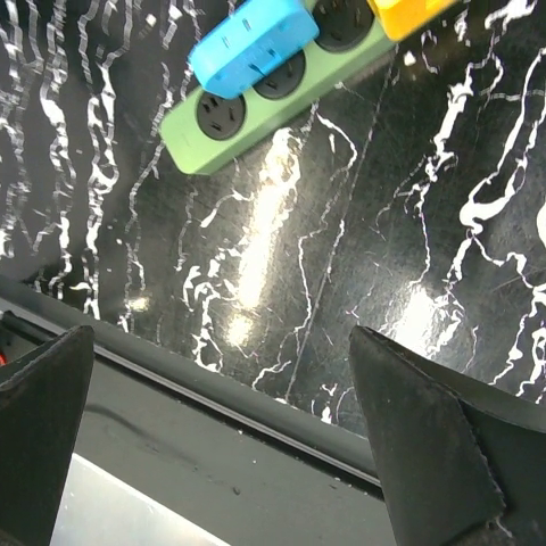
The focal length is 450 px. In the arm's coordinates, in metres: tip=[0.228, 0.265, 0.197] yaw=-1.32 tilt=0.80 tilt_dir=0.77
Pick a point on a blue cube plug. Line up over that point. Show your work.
Blue cube plug: pixel (264, 31)
Going straight down, the gripper lands at: (342, 258)
Offset right in the image: about -0.021 m
Offset up in the image: about 0.122 m
Image right, in the arm's axes = (cos(yaw), sin(yaw)) = (cos(-1.32), sin(-1.32)) = (0.248, -0.969)
Image up, in the arm's axes = (-sin(yaw), cos(yaw)) = (0.969, 0.248)
Move = offset right * image right + offset up * image up = -0.021 * (0.248, -0.969) + 0.122 * (0.969, 0.248) = (0.113, 0.051) m
Goal = tip + move = (0.228, 0.265) + (0.113, 0.051) = (0.341, 0.316) m
Length of the move = sqrt(0.113^2 + 0.051^2) = 0.124 m
Lined up already (within 0.02 m)? 0.124 >= 0.02, so no
